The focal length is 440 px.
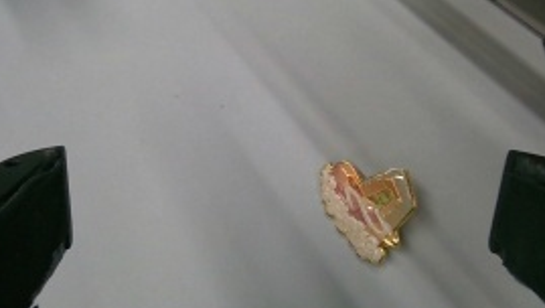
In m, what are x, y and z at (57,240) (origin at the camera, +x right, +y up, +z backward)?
(-0.036, -0.014, -0.072)

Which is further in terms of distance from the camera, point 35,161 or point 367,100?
point 367,100

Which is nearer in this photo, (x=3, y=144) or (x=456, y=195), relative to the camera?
(x=456, y=195)

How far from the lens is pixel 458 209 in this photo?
0.16 metres

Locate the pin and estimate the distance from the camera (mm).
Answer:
(367, 209), 157 mm

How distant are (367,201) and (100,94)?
0.13 metres

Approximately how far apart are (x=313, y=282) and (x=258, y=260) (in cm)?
2.1

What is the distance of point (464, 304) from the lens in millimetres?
150

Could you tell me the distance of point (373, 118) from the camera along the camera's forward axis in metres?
0.18

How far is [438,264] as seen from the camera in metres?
0.15

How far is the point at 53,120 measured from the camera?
0.20 metres

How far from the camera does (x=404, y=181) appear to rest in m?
0.16

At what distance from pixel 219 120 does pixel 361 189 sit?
0.07 meters

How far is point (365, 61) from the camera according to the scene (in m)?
0.19

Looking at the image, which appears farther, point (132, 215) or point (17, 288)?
point (132, 215)

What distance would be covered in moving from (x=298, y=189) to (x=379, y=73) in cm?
5.9

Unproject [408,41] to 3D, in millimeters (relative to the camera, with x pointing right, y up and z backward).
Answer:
(56, 47, -187)

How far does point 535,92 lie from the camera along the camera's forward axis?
0.17 meters
